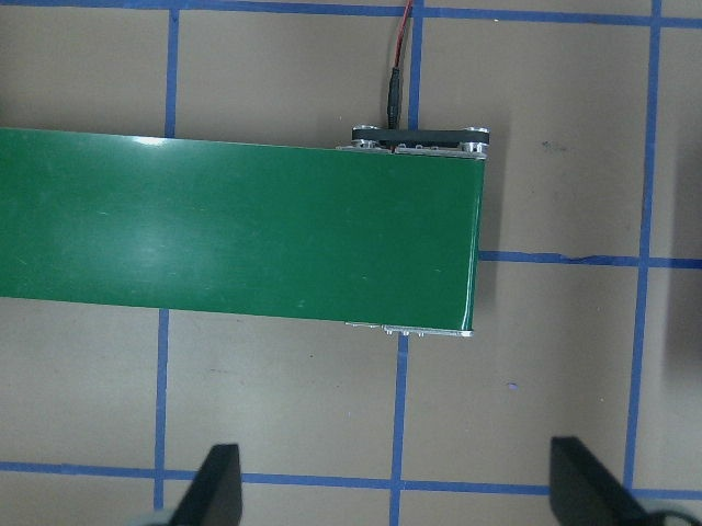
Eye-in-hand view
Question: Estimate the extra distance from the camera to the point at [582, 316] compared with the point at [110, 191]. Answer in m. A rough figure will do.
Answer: 0.07 m

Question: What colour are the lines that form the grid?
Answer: Blue

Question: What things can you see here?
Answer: Green conveyor, black drive band, metal rollers, cable, blue lines, gripper fingers

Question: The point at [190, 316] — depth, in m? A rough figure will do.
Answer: 0.52 m

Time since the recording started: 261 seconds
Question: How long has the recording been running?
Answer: The recording has been running for 261 seconds.

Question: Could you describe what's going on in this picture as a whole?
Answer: A long, flat green surface that looks like a small conveyor belt lies across a beige surface marked with a grid of blue lines. A black band runs around metal rollers at one edge, with a cable leading away from it. Two dark gripper fingers show at the bottom of the view, and nothing is resting on the green surface.

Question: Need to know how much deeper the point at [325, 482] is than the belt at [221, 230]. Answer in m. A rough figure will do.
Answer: 0.08 m

